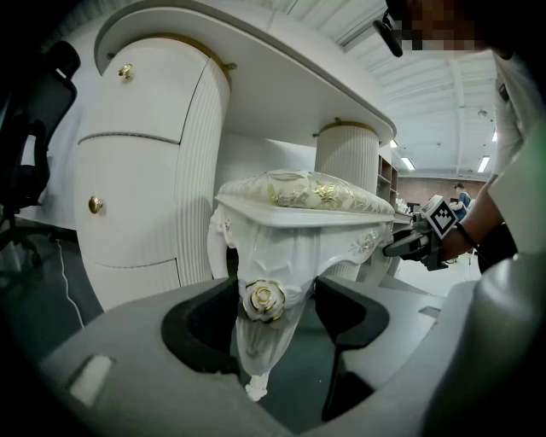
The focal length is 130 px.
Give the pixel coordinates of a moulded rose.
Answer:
(265,299)

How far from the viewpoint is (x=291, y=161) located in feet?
2.14

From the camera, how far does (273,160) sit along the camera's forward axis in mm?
616

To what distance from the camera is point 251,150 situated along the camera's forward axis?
1.844ft

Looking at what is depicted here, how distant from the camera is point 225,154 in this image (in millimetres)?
527

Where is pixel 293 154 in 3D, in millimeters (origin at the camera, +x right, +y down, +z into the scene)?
(104, -334, 639)

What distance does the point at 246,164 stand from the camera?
571mm

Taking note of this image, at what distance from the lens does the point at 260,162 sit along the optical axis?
59.5 centimetres

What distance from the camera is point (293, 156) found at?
64.3cm

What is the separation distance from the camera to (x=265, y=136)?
55.1 centimetres
